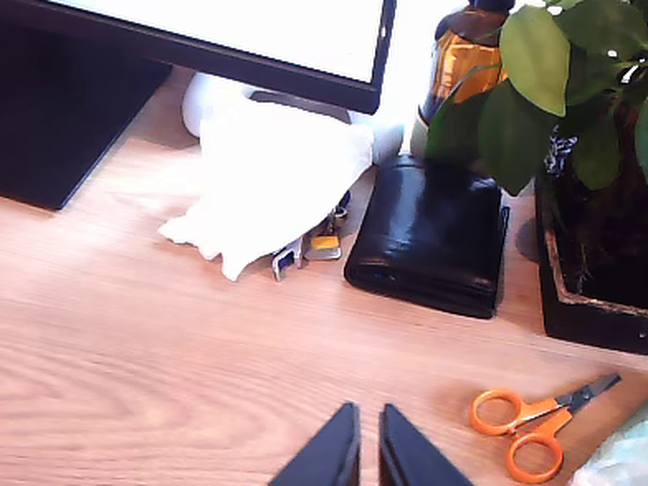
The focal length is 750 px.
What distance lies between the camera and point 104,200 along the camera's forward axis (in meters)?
0.50

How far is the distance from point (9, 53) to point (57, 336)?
27.3cm

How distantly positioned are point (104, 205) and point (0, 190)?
65 millimetres

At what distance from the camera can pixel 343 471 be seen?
0.335 feet

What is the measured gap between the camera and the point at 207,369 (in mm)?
419

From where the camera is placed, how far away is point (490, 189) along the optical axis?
19.83 inches

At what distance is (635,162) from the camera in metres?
0.43

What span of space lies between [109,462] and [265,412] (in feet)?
0.27

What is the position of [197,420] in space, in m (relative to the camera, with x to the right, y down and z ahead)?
(-0.066, 0.094, 0.397)

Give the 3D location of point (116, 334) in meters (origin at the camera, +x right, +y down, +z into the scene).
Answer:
(-0.117, 0.052, 0.431)

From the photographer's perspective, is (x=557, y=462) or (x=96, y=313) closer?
(x=557, y=462)

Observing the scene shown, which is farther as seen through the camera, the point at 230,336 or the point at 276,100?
the point at 276,100

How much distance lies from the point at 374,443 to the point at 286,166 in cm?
35.0

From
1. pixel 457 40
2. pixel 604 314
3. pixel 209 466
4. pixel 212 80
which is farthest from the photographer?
pixel 212 80

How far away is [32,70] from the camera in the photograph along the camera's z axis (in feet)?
1.91

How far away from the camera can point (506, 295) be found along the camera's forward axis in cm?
47.2

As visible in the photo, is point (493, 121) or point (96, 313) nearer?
point (493, 121)

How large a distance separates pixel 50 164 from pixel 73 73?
102 millimetres

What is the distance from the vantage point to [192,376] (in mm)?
415

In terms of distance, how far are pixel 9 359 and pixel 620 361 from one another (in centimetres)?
34.9

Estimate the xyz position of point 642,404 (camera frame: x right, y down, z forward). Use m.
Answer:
(0.182, 0.092, 0.421)

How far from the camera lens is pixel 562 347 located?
17.57 inches

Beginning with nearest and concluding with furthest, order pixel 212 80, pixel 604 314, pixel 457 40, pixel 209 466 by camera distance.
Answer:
pixel 209 466
pixel 604 314
pixel 457 40
pixel 212 80
